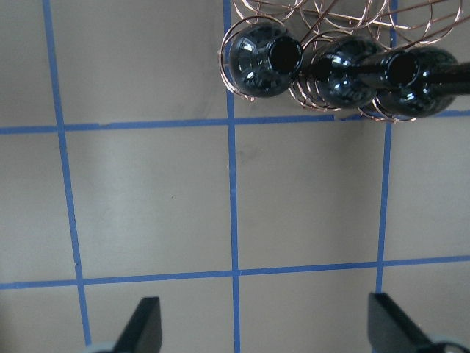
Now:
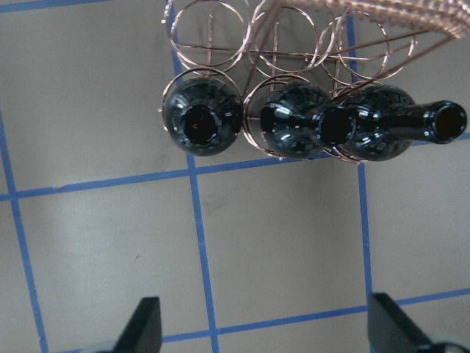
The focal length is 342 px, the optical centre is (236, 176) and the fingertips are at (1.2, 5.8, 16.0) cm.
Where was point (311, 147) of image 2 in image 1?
[360, 98]
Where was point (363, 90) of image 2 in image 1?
[410, 50]
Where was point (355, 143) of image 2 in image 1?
[399, 98]
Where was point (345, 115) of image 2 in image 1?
[411, 58]
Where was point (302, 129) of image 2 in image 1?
[359, 77]
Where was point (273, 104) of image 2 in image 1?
[329, 56]
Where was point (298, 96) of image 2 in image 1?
[355, 48]
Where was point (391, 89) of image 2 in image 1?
[438, 50]
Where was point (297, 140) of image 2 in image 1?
[352, 87]
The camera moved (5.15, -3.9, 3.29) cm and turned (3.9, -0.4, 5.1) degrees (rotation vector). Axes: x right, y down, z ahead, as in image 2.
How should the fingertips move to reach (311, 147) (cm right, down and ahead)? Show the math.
In image 1: (360, 98)
Lens distortion: small
With the camera's turn undone = (360, 98) rotated by (-3.9, 0.4, -5.1) degrees = (355, 111)
Disparity in x = 355 − 311 = 44 px
Pixels from centre = 355 − 236 = 119 px
Depth = (focal length × move right − pixels from centre × move ahead) ÷ disparity = (342 × 5.15 − 119 × 3.29) ÷ 44 = (1761.3 − 391.51) ÷ 44 = 1369.79 ÷ 44 = 31.1 cm
Right of the camera = (x − centre x) × depth ÷ focal length = (311 − 236) × 31.1 ÷ 342 = 6.8 cm
Down from the camera = (y − centre y) × depth ÷ focal length = (147 − 176) × 31.1 ÷ 342 = -2.6 cm
From the fingertips = (right, down, depth) − fingertips = (6.8, -2.6, 31.1) − (1.2, 5.8, 16.0) = (5.6, -8.4, 15.1) cm
Is that point where the fingertips would close? no
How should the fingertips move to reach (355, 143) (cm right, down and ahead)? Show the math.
In image 1: (399, 98)
Lens distortion: small
With the camera's turn undone = (399, 98) rotated by (-3.9, 0.4, -5.1) degrees = (393, 108)
Disparity in x = 393 − 355 = 38 px
Pixels from centre = 393 − 236 = 157 px
Depth = (focal length × move right − pixels from centre × move ahead) ÷ disparity = (342 × 5.15 − 157 × 3.29) ÷ 38 = (1761.3 − 516.53) ÷ 38 = 1244.77 ÷ 38 = 32.8 cm
Right of the camera = (x − centre x) × depth ÷ focal length = (355 − 236) × 32.8 ÷ 342 = 11.4 cm
Down from the camera = (y − centre y) × depth ÷ focal length = (143 − 176) × 32.8 ÷ 342 = -3.2 cm
From the fingertips = (right, down, depth) − fingertips = (11.4, -3.2, 32.8) − (1.2, 5.8, 16.0) = (10.2, -9.0, 16.8) cm
Is that point where the fingertips would close? no
